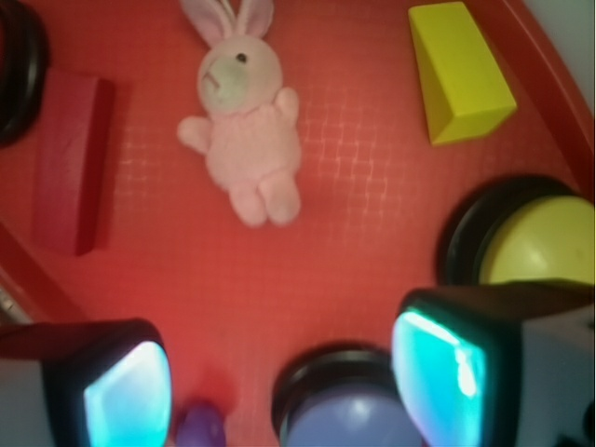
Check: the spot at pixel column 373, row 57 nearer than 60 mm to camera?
No

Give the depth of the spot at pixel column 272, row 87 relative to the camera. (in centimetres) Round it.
12 cm

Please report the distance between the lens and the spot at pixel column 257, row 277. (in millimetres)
164 mm

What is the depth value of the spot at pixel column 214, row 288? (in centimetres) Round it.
17 cm

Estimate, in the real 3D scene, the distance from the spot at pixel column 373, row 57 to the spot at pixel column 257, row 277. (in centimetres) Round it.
12 cm

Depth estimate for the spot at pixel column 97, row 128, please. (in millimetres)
142 mm

